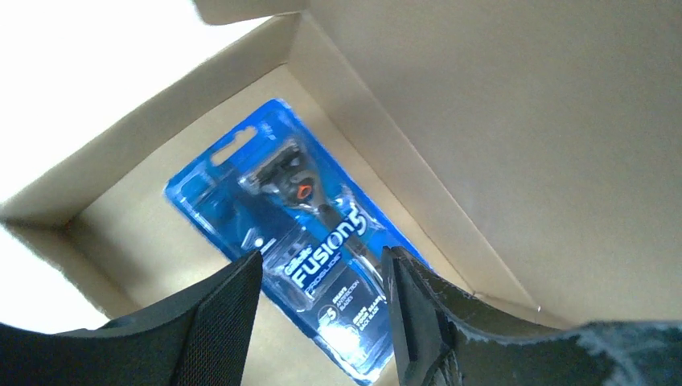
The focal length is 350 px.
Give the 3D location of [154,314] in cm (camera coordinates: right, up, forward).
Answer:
(-4.3, -2.7, 7.7)

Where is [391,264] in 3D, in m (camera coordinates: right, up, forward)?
(0.017, -0.027, 0.133)

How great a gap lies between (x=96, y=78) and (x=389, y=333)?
26.2 cm

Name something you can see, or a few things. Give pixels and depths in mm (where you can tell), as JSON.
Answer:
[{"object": "open box", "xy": [201, 104], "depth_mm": 215}, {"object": "razor pack", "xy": [298, 234]}, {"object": "lid", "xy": [515, 144]}]

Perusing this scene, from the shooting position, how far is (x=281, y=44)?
223 millimetres

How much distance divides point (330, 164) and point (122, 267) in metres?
0.148

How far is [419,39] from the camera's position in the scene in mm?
155

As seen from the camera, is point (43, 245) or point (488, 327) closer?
point (488, 327)

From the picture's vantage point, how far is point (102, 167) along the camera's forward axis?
183 mm

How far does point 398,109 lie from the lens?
7.90 inches

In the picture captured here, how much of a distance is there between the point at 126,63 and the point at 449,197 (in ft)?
0.737

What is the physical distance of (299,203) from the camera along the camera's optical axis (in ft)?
0.777

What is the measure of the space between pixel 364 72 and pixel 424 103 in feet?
0.138

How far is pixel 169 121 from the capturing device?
0.201 metres

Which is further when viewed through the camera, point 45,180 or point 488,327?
point 45,180

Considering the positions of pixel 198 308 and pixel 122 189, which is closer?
pixel 198 308

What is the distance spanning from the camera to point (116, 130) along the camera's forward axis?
0.164 meters

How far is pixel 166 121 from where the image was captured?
0.647 ft
